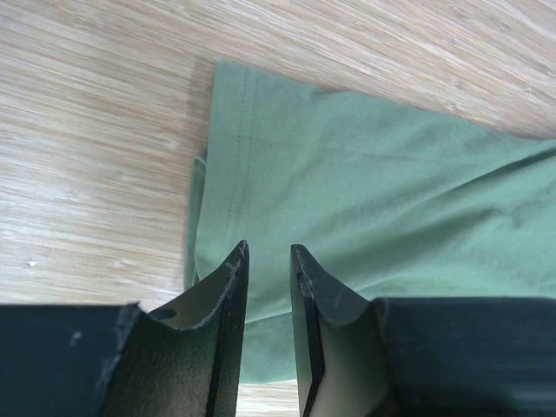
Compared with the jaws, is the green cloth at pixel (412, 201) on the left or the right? right
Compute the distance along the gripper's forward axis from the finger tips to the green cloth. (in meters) 0.065
